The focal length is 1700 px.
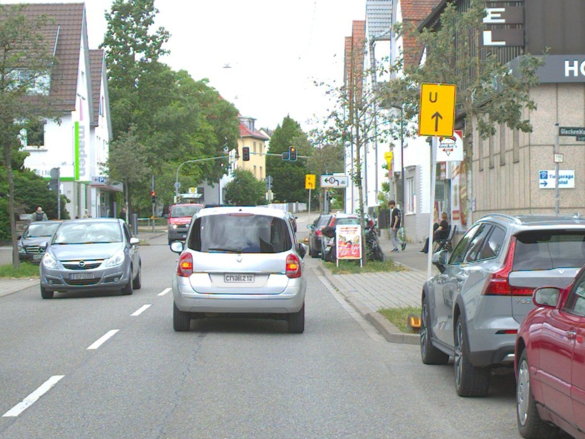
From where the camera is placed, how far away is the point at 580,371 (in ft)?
32.0

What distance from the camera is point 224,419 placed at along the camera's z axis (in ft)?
41.3

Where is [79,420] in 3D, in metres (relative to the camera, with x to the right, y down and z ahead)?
(-1.57, 1.48, 12.51)

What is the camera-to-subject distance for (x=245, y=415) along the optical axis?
42.4 ft

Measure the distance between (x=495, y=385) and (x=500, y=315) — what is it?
2.27 ft

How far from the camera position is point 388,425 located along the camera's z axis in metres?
12.3

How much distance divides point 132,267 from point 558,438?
69.7ft

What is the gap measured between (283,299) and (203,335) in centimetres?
134

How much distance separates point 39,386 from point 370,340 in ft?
20.9

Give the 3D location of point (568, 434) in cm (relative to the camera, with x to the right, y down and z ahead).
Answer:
(171, 132, 1055)

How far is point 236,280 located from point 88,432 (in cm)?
851

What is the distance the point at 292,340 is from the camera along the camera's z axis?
813 inches

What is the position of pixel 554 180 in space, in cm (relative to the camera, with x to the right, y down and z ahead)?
(593, -88, 3854)

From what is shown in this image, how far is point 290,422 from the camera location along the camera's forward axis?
1252cm

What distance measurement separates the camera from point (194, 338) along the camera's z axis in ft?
68.5

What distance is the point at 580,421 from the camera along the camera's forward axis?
32.2 ft

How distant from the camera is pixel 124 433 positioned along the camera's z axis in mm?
11926

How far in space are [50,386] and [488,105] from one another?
9.03 m
